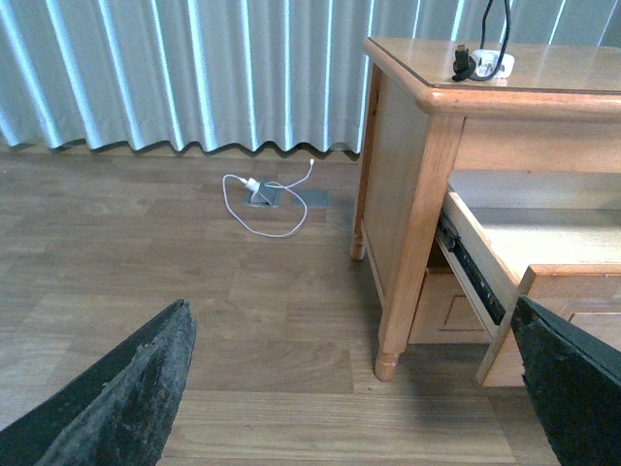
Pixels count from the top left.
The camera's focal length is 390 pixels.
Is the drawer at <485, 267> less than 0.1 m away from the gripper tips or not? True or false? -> False.
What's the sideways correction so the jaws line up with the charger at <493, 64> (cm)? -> 19.2 right
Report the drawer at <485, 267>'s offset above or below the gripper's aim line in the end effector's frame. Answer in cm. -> 14.9 down
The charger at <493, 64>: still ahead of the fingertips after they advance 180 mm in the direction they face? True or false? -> True.
